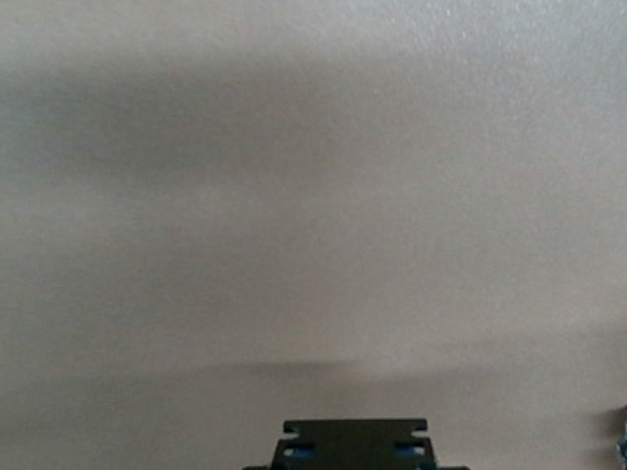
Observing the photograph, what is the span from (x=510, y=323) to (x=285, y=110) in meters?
0.084

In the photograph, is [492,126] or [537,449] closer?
[492,126]

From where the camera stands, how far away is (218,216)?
0.612 feet

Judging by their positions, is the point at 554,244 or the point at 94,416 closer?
the point at 554,244

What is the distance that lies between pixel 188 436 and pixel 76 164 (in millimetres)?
82

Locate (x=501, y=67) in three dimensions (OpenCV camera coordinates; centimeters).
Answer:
(4.7, -4.2, 17.0)

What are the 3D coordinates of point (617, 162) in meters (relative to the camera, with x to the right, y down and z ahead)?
(0.079, -0.019, 0.175)

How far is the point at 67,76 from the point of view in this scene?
18.0 centimetres

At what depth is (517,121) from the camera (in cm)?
17.4

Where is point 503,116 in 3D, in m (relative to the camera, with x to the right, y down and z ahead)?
(0.048, -0.030, 0.174)

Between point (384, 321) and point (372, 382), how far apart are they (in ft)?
0.062

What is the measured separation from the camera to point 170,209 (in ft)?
0.614

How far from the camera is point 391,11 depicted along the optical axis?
0.555 ft

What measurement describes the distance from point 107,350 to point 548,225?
0.125 meters

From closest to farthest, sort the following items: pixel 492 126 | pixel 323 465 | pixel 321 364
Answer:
pixel 323 465, pixel 492 126, pixel 321 364

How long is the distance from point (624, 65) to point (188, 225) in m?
0.119

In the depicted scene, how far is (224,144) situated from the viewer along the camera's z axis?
181 mm

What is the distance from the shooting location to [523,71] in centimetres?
17.0

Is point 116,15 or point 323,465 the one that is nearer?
point 323,465

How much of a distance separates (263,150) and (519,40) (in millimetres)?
70

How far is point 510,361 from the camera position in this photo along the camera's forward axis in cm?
19.2

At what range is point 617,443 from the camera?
0.197m

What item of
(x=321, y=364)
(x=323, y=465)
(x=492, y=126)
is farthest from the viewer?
(x=321, y=364)
